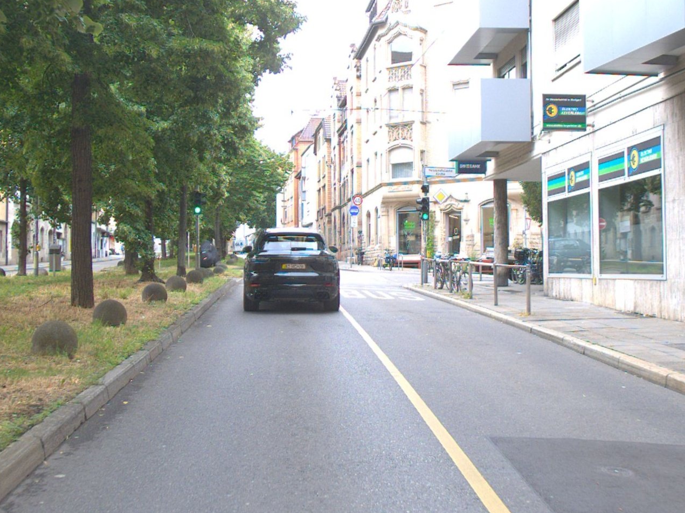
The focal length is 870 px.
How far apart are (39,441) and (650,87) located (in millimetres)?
13610

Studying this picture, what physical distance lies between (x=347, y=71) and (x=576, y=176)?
5153cm

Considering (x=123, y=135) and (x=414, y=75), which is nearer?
(x=123, y=135)

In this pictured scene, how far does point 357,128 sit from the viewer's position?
6546 cm

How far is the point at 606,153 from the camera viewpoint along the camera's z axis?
18318mm

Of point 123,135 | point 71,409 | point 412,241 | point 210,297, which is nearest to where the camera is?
point 71,409

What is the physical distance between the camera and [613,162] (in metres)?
18.0

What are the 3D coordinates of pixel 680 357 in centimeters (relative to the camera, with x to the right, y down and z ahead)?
(410, 117, 1072)

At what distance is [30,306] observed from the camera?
577 inches

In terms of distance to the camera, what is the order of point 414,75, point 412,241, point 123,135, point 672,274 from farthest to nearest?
point 412,241, point 414,75, point 672,274, point 123,135

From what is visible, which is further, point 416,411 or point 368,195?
point 368,195

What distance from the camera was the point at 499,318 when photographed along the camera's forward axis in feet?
56.3

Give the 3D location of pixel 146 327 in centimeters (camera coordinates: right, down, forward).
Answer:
(-285, 98, 1262)

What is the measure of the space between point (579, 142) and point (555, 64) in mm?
2793

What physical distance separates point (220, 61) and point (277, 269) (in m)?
3.90

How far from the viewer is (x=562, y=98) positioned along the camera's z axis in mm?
18828

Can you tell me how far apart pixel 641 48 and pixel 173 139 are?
11.5 metres

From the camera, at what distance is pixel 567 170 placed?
67.9ft

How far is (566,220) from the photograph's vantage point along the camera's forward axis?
22.3 m

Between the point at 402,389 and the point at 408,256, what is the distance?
1757 inches

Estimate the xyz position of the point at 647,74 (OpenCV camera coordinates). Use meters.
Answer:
(5.40, -3.09, 15.48)

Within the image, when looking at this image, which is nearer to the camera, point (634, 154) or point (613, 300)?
point (634, 154)

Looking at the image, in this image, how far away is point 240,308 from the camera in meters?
18.3
